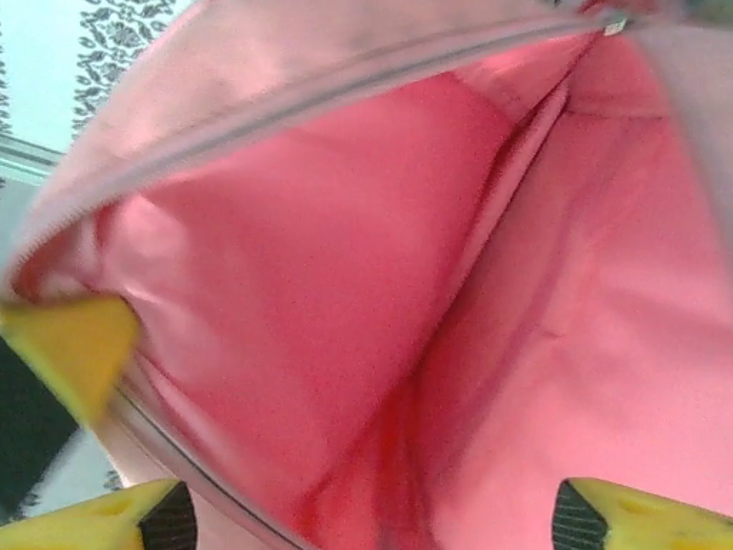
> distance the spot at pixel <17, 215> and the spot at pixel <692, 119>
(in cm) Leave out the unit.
73
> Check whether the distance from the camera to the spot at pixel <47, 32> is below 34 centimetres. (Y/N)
N
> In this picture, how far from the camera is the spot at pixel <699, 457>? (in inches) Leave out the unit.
9
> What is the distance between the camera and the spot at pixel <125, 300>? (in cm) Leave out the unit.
19
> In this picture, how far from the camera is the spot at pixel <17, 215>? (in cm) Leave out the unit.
70
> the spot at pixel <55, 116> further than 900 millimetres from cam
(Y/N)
N
